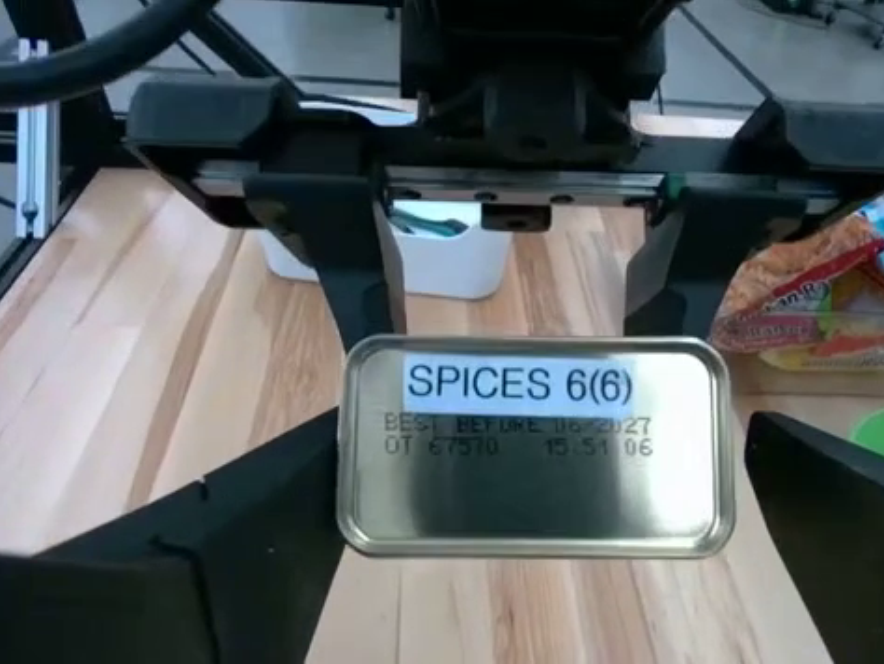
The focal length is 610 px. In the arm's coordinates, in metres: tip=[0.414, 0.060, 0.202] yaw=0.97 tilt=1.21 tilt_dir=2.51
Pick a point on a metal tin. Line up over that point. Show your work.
Metal tin: at (493, 469)
Where the gripper would land: (562, 436)
Gap right in the image ≈ -0.013 m
Gap up in the image ≈ -0.016 m
Image right, in the arm's axes = (cos(yaw), sin(yaw)) = (cos(0.97), sin(0.97)) = (0.565, 0.825)
Image up, in the arm's axes = (-sin(yaw), cos(yaw)) = (-0.825, 0.565)
Move = gap right × image right + gap up × image up = -0.013 × (0.565, 0.825) + (-0.016) × (-0.825, 0.565) = (0.006, -0.020) m
Goal = tip + move = (0.414, 0.060) + (0.006, -0.020) = (0.420, 0.040) m
Distance to move = √(0.006² + (-0.020)²) = 0.021 m
Lined up before moving (within 0.02 m)? 0.021 ≥ 0.02, so no
